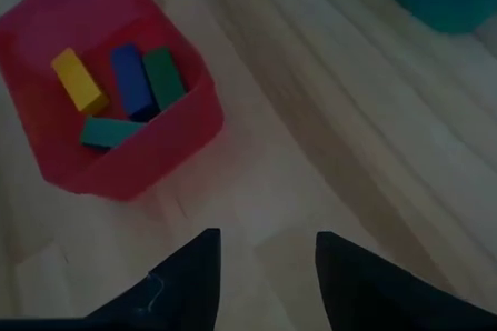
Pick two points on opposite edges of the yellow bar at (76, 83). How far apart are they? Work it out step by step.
Actual size: about 2.5 cm
Edge pixels: (66, 92), (89, 75)
Size in pixels = sqrt((89 - 66)^2 + (92 - 75)^2) = 29 px
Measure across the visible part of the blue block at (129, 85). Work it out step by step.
Actual size: about 2.7 cm
Edge pixels: (118, 89), (147, 79)
Size in pixels = sqrt((147 - 118)^2 + (89 - 79)^2) = 31 px
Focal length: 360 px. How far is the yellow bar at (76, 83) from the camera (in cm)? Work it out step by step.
Depth = focal length * actual size / size in pixels = 360 * 2.5 / 29 = 31.0 cm
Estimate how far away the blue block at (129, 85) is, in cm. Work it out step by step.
Depth = focal length * actual size / size in pixels = 360 * 2.7 / 31 = 31.4 cm
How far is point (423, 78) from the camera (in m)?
0.255
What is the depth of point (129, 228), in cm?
27.6
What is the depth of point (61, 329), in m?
0.035
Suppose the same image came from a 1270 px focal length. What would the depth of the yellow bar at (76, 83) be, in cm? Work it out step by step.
Depth = focal length * actual size / size in pixels = 1270 * 2.5 / 29 = 109.5 cm
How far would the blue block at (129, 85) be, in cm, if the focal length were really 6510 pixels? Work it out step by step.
Depth = focal length * actual size / size in pixels = 6510 * 2.7 / 31 = 567.0 cm
